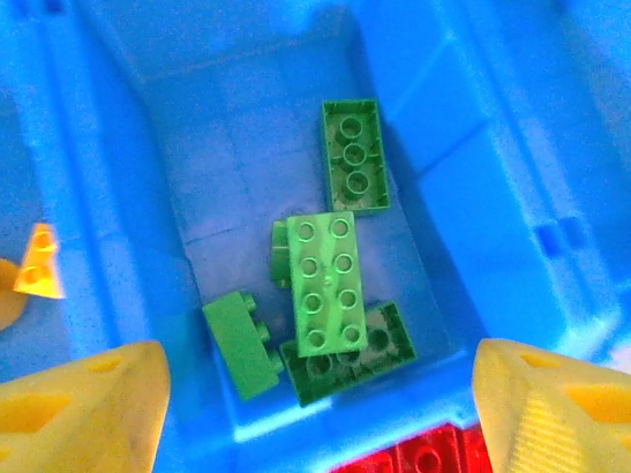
<question>If I tell someone standing where the camera is to look left of the long green brick at (x=352, y=129) to find the green lego at (x=255, y=366), is that correct advice?</question>
<answer>yes</answer>
<question>Sweeping the green lego at (x=255, y=366) away from the long green brick at (x=352, y=129) means moving it which way in the image, right or left?</question>
<answer>left</answer>
